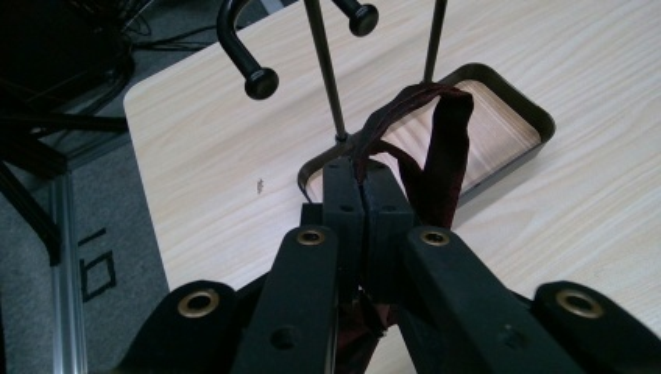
Query: Say the depth of the surface at [315, 66]. Give it in centimetres.
Result: 37.9 centimeters
Query: How far is the surface at [315, 66] from the surface at [615, 236]? Give it in centimetres.
Result: 31.5 centimeters
Query: Can you tell how far the surface at [184, 197] is from the camera? Give it in centimetres.
Result: 33.8 centimeters
Query: Are the camera and the surface at [615, 236] separated by more than 58 centimeters? Return a boolean.
Result: false
Query: Report the point-to-point distance between the surface at [184, 197] and the surface at [134, 281]. Give it in centimetres.
Result: 83.7 centimeters
Query: Not the pixel distance, the real one: how far is the surface at [130, 189] from the surface at [184, 298]? Give it in centimetres.
Result: 126.0 centimeters
